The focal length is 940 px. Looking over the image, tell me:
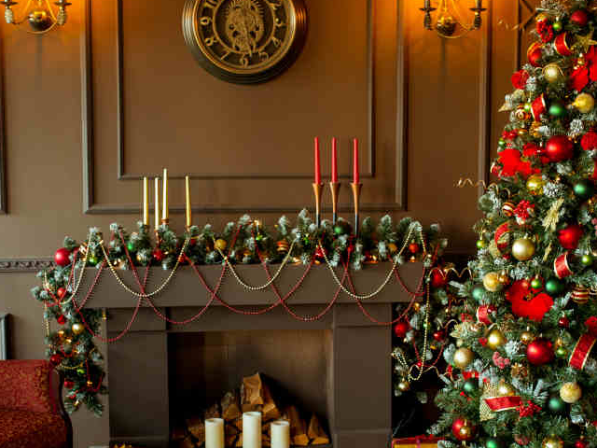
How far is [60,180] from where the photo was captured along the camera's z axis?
4566 mm

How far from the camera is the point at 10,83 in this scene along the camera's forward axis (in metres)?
4.55

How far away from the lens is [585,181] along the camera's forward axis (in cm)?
349

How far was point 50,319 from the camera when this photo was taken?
14.7 ft

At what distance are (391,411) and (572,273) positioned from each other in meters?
1.17

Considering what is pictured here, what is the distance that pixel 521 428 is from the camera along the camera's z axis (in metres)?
3.60

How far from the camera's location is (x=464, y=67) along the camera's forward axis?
4.58 m

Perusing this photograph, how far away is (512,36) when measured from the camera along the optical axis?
4.57 metres

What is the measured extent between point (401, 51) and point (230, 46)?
2.69 ft

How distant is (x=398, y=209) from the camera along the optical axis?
15.1 ft

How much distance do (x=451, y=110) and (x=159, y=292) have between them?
169cm

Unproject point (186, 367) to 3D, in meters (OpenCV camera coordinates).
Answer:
(-0.53, 0.68, 4.47)

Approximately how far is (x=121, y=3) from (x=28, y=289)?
143 centimetres

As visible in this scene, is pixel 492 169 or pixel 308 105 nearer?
pixel 492 169

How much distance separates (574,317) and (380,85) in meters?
1.59

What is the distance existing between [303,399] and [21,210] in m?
1.63

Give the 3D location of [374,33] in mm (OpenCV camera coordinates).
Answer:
(370, -921, 4559)

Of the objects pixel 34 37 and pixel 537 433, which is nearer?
pixel 537 433

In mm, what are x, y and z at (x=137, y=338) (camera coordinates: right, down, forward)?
(-696, 497, 4100)

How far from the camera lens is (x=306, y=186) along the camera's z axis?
4.59 metres

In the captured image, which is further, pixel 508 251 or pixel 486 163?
pixel 486 163
